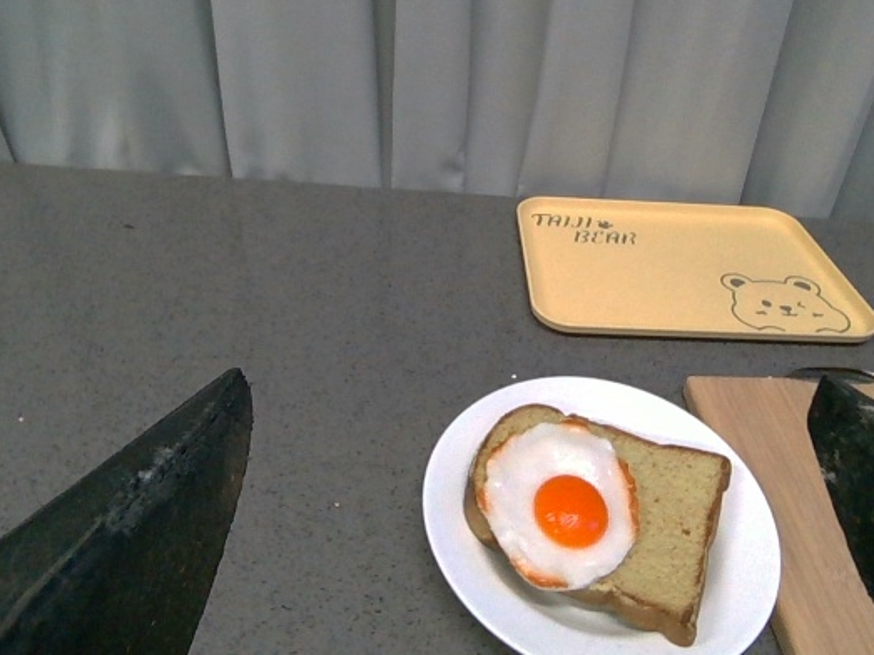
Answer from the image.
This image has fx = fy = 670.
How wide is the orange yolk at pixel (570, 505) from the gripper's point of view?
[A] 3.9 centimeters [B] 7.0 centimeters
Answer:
[A] 3.9 centimeters
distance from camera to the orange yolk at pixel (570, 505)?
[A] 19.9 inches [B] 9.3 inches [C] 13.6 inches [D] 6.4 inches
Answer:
[C] 13.6 inches
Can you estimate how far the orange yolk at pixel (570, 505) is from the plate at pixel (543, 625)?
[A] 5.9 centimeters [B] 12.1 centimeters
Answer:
[A] 5.9 centimeters
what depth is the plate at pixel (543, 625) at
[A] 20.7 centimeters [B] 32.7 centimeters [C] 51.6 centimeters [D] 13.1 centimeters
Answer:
[B] 32.7 centimeters
